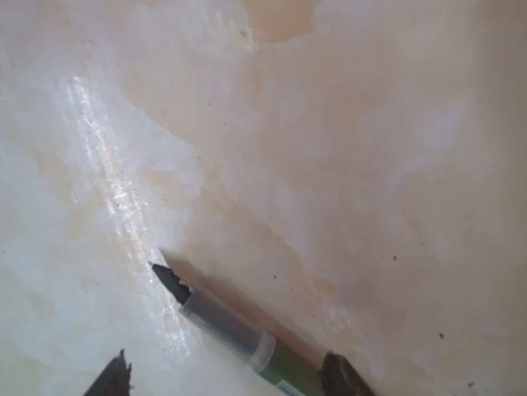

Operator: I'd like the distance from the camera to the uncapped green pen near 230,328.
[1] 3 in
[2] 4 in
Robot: [2]
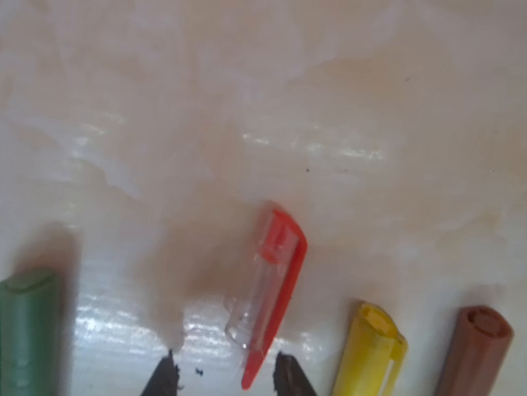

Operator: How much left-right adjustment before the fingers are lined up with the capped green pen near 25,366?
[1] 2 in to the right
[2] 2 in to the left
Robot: [2]
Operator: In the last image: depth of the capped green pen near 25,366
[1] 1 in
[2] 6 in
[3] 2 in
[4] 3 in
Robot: [4]
